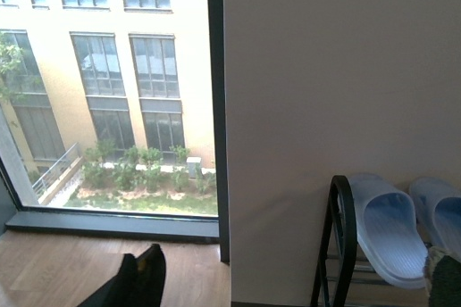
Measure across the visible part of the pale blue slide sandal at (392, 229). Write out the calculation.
True span ~ 8.4 cm
Edges: (358, 239), (415, 223)
Span in pixels = sqrt((415 - 358)**2 + (239 - 223)**2) = 59 px
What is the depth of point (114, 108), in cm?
100.3
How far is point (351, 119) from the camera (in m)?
0.561
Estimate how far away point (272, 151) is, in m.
0.607
